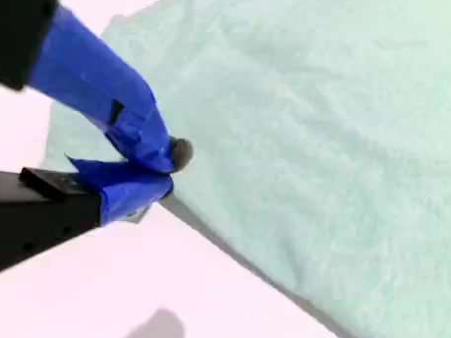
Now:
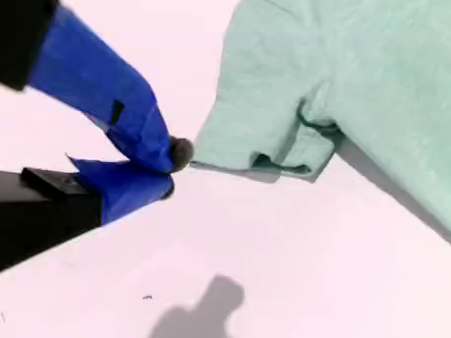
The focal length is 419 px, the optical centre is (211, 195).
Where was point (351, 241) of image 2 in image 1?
[165, 215]
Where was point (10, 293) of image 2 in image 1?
out of view
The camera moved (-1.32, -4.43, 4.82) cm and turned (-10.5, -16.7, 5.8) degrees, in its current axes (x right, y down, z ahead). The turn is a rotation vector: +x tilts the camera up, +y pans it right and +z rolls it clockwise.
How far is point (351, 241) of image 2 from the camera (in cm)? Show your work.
Same point in image 1: (165, 215)
Lens distortion: small
With the camera's turn undone = (165, 215) rotated by (10.5, 16.7, -5.8) degrees = (287, 136)
Shift in y = 136 - 241 = -105 px
Pixels from centre = 136 - 195 = -59 px
Depth = (focal length * move down - pixels from centre * move ahead) / shift = (419 * (-4.43) - (-59) * 4.82) / (-105) = (-1856.17 - (-284.38)) / (-105) = -1571.79 / (-105) = 15.0 cm
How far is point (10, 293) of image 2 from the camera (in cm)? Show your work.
Same point in image 1: out of view, so can't triangulate
Depth by eye ~ 23.3 cm
